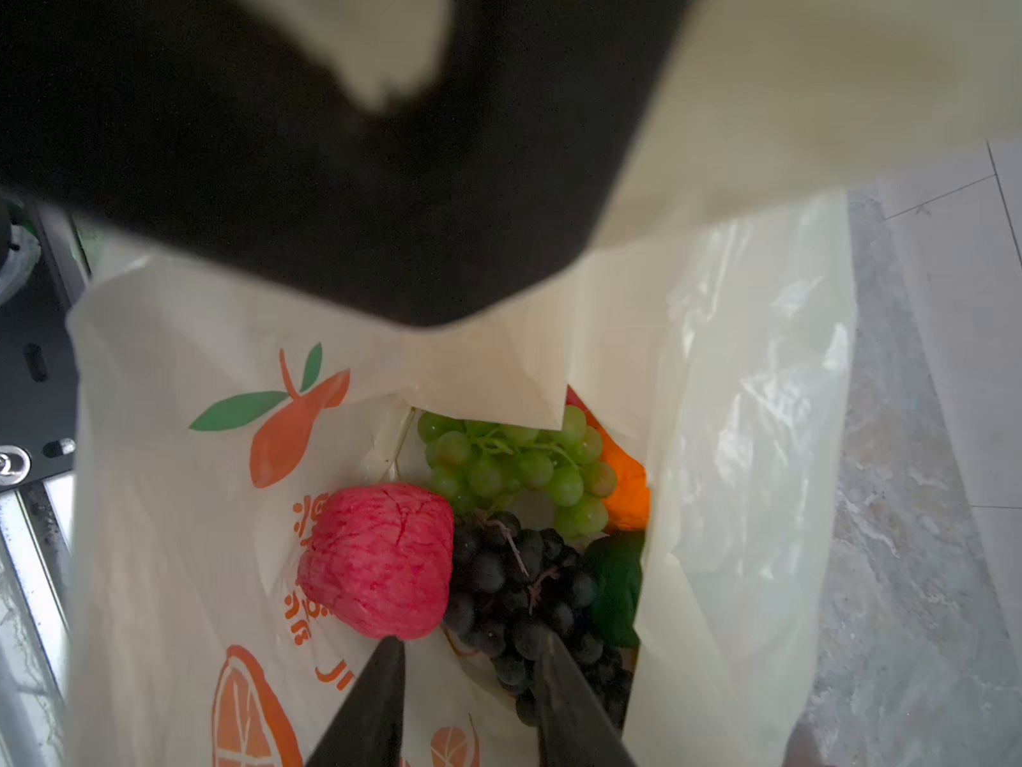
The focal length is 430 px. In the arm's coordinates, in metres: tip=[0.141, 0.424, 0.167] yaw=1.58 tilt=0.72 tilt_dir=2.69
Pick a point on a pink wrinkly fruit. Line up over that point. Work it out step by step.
Pink wrinkly fruit: pixel (379, 558)
Where the gripper would land: (388, 572)
Error right in the image ≈ -0.003 m
Error up in the image ≈ 0.005 m
Image right, in the arm's axes = (cos(yaw), sin(yaw)) = (cos(1.58), sin(1.58)) = (-0.009, 1.000)
Image up, in the arm's axes = (-sin(yaw), cos(yaw)) = (-1.000, -0.009)
Move = error right × image right + error up × image up = -0.003 × (-0.009, 1.000) + 0.005 × (-1.000, -0.009) = (-0.005, -0.003) m
New position = tip + move = (0.141, 0.424) + (-0.005, -0.003) = (0.136, 0.421) m
Length of the move = √((-0.005)² + (-0.003)²) = 0.006 m
Lined up to begin with (within 0.02 m)? 0.006 < 0.02, so yes
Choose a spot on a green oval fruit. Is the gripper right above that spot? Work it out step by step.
Green oval fruit: pixel (615, 585)
Where the gripper would land: (388, 572)
Error right in the image ≈ 0.122 m
Error up in the image ≈ -0.014 m
Image right, in the arm's axes = (cos(yaw), sin(yaw)) = (cos(1.58), sin(1.58)) = (-0.009, 1.000)
Image up, in the arm's axes = (-sin(yaw), cos(yaw)) = (-1.000, -0.009)
Move = error right × image right + error up × image up = 0.122 × (-0.009, 1.000) + (-0.014) × (-1.000, -0.009) = (0.013, 0.122) m
New position = tip + move = (0.141, 0.424) + (0.013, 0.122) = (0.154, 0.546) m
Length of the move = √(0.013² + 0.122²) = 0.123 m
Lined up (within 0.02 m)? 0.123 ≥ 0.02, so no
